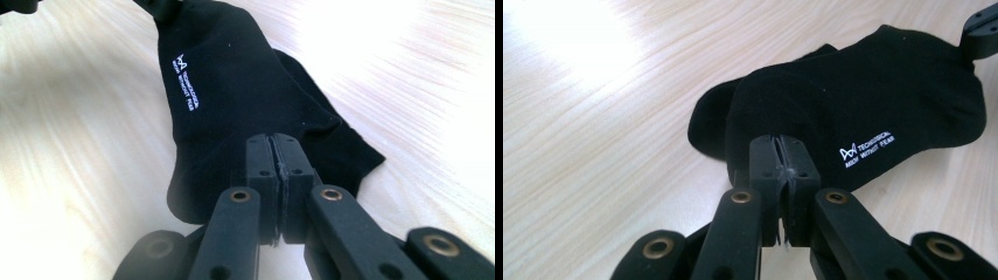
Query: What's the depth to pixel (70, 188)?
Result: 7.4 in
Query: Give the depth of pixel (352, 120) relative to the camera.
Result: 8.3 in
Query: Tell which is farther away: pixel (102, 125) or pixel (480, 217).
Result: Pixel (102, 125)
